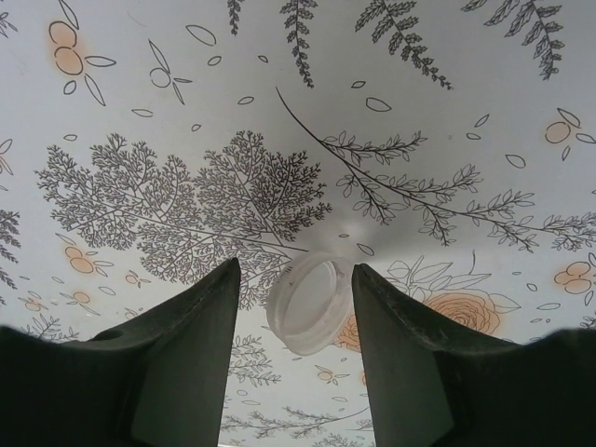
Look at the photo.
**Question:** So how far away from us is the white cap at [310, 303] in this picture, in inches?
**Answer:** 6.4 in, roughly.

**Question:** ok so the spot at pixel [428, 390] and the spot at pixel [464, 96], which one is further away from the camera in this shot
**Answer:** That would be the spot at pixel [464, 96].

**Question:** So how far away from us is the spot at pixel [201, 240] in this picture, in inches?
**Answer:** About 6.3 in.

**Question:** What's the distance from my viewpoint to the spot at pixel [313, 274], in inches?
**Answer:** Estimated at 6.2 in.

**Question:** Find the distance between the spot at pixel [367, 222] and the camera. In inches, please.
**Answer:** I'd say 5.7 in.

